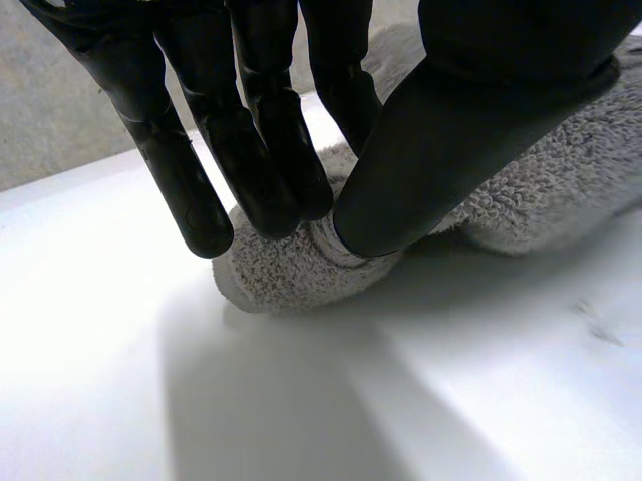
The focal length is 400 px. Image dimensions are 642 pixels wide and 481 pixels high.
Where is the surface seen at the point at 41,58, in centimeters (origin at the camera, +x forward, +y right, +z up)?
(57.0, -40.9, 27.1)

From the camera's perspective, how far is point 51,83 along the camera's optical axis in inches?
23.06

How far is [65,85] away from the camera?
59.3 cm

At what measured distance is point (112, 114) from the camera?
2.079 ft

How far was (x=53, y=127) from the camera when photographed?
608 millimetres

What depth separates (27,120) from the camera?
0.591 meters

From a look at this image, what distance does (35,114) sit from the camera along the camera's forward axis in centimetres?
59.2

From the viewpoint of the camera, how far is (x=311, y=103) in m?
0.667

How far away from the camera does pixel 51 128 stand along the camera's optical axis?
0.607 meters
